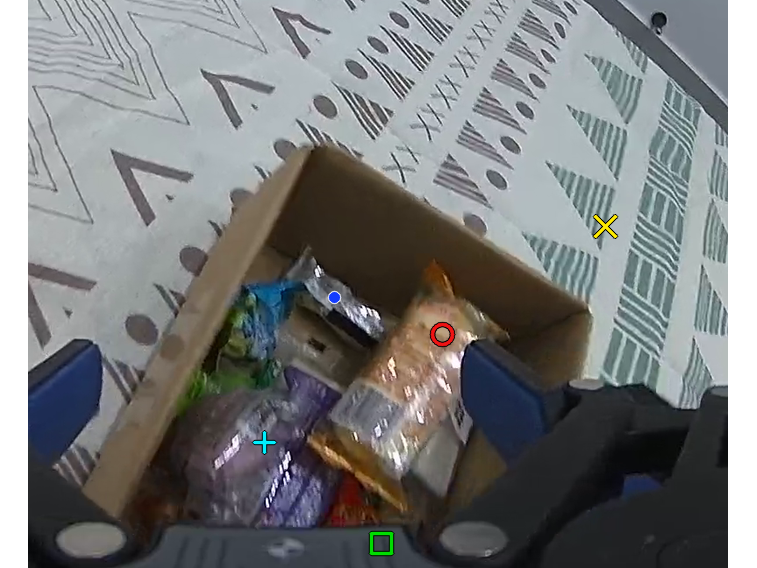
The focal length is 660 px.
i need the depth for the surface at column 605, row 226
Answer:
486mm
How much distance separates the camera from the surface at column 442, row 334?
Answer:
270mm
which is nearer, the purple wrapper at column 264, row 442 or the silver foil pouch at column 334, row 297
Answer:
The purple wrapper
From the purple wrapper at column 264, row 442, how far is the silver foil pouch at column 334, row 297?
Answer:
97mm
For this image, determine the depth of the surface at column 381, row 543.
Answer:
64mm
